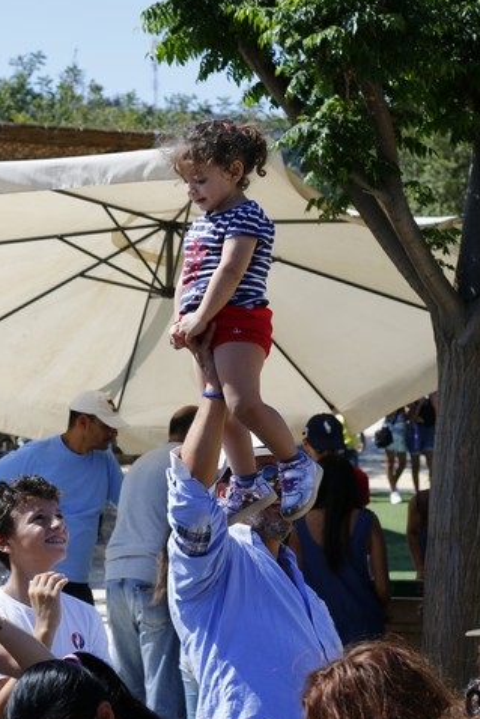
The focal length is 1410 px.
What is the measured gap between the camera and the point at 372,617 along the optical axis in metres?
6.62

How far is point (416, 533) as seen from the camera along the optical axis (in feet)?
25.1

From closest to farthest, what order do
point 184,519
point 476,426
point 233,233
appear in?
point 184,519 < point 233,233 < point 476,426

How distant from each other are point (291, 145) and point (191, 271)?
5.74ft

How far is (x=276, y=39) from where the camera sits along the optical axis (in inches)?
232

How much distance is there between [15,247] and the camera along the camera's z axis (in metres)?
7.84

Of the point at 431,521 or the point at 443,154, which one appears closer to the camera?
the point at 431,521

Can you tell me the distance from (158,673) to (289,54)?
2.89m

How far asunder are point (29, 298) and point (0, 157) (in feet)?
22.9

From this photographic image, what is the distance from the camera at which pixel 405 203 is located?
244 inches

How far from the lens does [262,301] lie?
175 inches

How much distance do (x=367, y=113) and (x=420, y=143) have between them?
0.83 m

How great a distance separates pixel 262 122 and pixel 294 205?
1.70 m

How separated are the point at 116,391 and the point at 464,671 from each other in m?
3.02

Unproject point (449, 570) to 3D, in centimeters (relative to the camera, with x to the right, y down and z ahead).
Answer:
(94, 95, 629)

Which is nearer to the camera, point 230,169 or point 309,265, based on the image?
point 230,169

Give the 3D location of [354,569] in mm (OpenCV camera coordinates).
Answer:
(534, 981, 6566)

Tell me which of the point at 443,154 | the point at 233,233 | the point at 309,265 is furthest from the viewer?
the point at 443,154

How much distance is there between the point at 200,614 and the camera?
12.2ft

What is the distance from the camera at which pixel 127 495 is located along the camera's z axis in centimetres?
684

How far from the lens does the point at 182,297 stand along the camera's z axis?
4.48 meters

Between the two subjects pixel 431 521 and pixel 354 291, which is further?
pixel 354 291

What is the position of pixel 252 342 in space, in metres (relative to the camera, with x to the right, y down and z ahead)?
(0.04, -0.05, 4.36)
